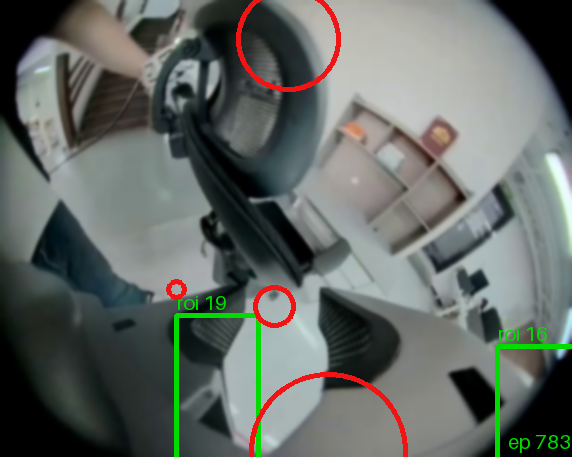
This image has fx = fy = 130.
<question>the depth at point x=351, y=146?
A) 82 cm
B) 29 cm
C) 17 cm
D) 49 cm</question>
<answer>A</answer>
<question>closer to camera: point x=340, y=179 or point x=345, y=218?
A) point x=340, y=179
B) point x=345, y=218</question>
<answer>B</answer>
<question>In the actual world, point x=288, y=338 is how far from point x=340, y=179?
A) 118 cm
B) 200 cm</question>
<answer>A</answer>
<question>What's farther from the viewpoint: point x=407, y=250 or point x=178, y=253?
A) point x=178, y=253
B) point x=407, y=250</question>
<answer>A</answer>
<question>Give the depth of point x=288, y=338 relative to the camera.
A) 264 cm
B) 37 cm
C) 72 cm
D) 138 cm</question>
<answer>C</answer>
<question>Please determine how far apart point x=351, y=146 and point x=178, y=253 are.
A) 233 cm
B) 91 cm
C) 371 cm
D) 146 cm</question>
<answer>D</answer>
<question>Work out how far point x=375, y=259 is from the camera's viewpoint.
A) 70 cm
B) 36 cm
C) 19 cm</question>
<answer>A</answer>
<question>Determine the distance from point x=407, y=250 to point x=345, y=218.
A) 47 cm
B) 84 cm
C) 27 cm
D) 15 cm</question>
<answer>A</answer>
